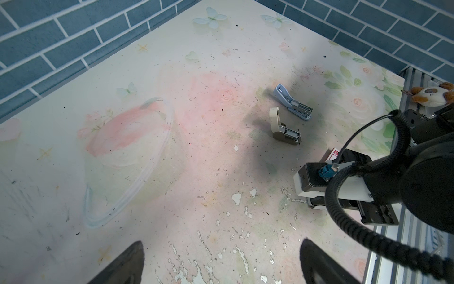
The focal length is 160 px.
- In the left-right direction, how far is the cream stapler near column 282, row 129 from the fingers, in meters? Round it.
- 0.14 metres right
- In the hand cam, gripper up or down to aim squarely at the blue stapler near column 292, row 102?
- up
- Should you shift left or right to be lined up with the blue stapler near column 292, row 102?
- right
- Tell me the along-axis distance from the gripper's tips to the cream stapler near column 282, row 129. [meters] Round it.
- 0.27 metres
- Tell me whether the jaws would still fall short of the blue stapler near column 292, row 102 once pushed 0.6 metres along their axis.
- no
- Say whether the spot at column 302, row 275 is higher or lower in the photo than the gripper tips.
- lower
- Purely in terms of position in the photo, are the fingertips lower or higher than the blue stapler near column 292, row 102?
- lower
